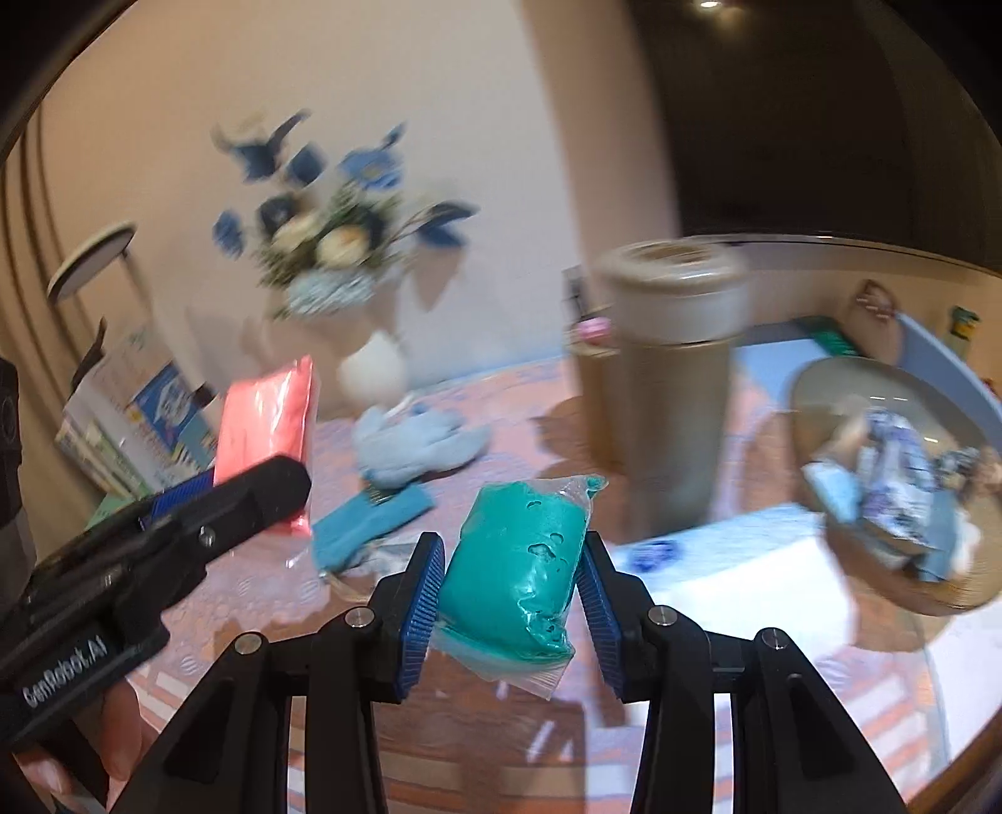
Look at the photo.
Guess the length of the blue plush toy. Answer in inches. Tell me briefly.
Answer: Around 5.1 in, longest side.
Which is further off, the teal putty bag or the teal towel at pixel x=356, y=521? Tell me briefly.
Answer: the teal towel
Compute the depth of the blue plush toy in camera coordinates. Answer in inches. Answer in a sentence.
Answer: The camera is 14.7 in from the blue plush toy.
